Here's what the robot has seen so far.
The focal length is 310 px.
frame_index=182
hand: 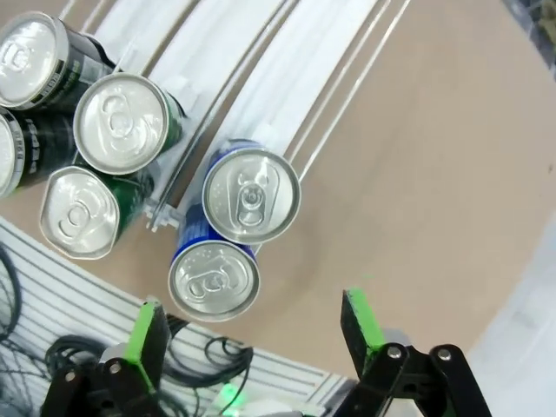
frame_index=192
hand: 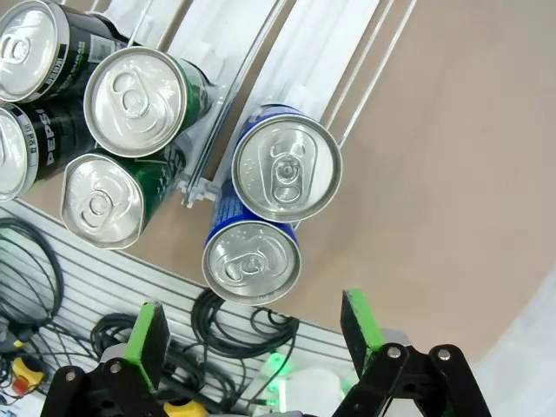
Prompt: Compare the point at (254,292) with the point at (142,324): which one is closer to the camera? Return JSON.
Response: {"answer": "point at (142,324)"}

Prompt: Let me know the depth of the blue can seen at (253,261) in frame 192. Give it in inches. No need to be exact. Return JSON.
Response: {"answer_in": 6}

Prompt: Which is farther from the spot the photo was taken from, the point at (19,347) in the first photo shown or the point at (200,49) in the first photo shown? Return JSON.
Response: {"answer": "point at (19,347) in the first photo shown"}

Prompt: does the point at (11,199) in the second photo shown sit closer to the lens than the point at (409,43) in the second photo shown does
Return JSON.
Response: {"answer": true}

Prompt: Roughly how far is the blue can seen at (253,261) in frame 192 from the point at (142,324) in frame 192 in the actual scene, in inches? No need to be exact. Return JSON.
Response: {"answer_in": 3}

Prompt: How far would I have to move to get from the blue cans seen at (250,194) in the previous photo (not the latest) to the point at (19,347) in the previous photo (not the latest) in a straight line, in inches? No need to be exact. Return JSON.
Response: {"answer_in": 25}

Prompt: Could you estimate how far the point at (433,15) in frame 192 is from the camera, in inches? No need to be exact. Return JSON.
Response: {"answer_in": 9}

